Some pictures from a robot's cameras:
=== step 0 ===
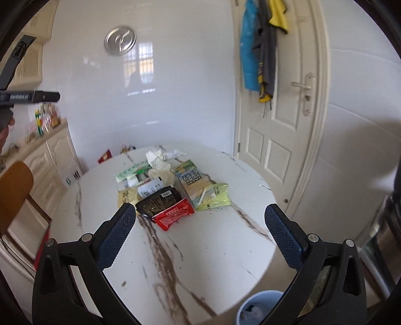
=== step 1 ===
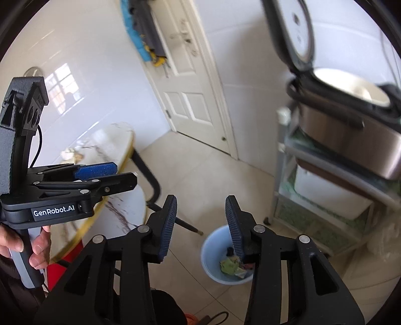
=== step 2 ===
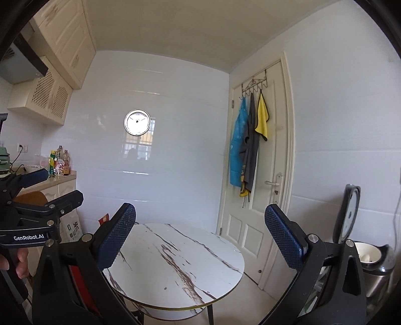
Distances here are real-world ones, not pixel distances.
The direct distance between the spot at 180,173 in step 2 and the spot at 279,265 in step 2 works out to 137.4 cm.
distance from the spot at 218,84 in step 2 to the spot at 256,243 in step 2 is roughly 193.4 cm
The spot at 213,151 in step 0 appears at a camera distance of 52.7 cm.
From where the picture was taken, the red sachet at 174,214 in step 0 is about 26.6 cm away.
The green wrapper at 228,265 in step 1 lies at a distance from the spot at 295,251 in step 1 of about 69.9 cm.
